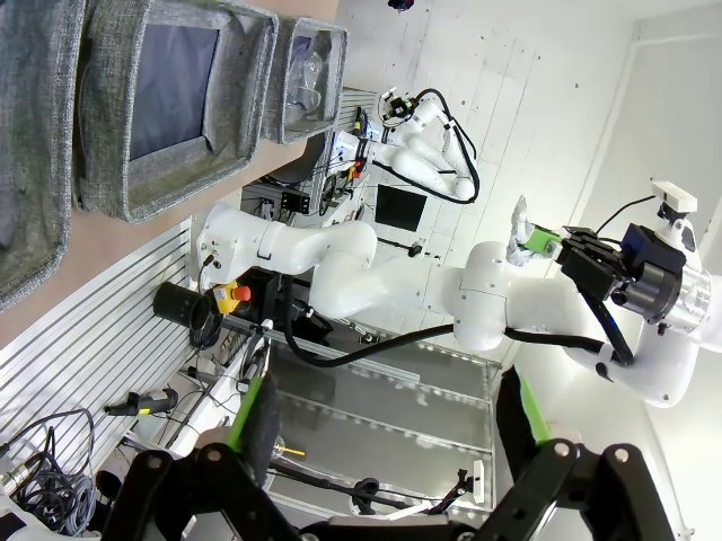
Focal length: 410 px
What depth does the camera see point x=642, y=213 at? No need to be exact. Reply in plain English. The depth of point x=642, y=213 is 2.2m.
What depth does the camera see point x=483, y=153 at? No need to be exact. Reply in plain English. The depth of point x=483, y=153 is 3.3m.
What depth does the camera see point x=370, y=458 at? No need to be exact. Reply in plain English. The depth of point x=370, y=458 is 2.8m.
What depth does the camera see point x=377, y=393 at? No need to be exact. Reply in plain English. The depth of point x=377, y=393 is 3.4m.
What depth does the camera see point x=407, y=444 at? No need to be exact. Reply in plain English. The depth of point x=407, y=444 is 3.0m.
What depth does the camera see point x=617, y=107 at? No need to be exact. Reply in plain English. The depth of point x=617, y=107 is 2.8m.
